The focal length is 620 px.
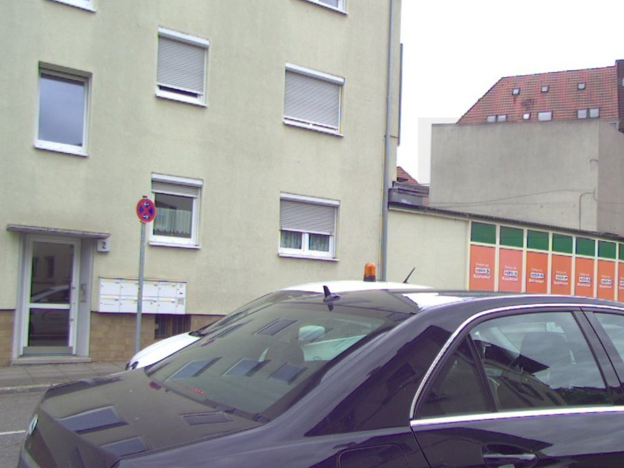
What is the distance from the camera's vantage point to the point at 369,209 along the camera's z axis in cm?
1552

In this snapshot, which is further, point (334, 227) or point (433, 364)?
point (334, 227)

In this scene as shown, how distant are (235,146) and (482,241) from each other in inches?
310

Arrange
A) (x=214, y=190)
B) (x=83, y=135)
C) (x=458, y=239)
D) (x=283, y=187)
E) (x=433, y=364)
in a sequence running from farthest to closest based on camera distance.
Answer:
1. (x=458, y=239)
2. (x=283, y=187)
3. (x=214, y=190)
4. (x=83, y=135)
5. (x=433, y=364)

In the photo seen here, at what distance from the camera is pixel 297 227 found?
1475 centimetres

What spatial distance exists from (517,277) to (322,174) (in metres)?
7.28

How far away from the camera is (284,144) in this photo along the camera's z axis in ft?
47.3

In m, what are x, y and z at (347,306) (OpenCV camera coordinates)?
(0.14, 0.28, 2.46)

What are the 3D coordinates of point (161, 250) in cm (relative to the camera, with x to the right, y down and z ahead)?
(-307, 33, 1274)

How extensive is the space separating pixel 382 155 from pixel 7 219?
8751mm

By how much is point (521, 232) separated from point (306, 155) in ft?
25.0

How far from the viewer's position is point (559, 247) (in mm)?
19311

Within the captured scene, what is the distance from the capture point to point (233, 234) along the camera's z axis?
44.6 feet

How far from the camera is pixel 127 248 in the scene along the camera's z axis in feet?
40.7

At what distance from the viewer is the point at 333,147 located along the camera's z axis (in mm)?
15128

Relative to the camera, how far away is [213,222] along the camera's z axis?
527 inches

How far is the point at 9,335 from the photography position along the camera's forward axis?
11.2m

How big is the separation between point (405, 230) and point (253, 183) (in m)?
4.53

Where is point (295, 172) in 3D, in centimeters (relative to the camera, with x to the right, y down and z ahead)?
(-37, -136, 1451)

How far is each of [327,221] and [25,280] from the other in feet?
22.7

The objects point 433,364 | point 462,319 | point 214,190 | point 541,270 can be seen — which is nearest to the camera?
point 462,319

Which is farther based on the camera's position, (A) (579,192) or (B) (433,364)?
(A) (579,192)

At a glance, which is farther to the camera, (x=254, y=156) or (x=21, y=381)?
(x=254, y=156)
